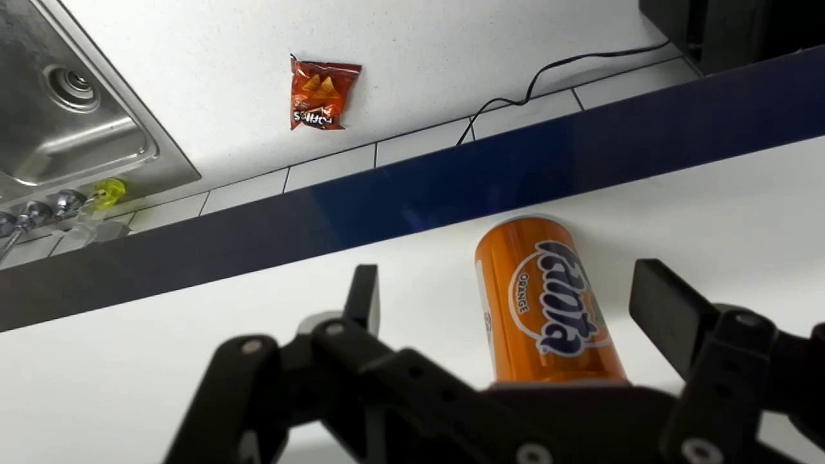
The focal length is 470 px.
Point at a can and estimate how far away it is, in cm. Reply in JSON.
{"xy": [548, 336], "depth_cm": 19.2}
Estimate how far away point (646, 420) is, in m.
0.088
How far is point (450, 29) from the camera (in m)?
0.823
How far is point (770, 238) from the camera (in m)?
0.266
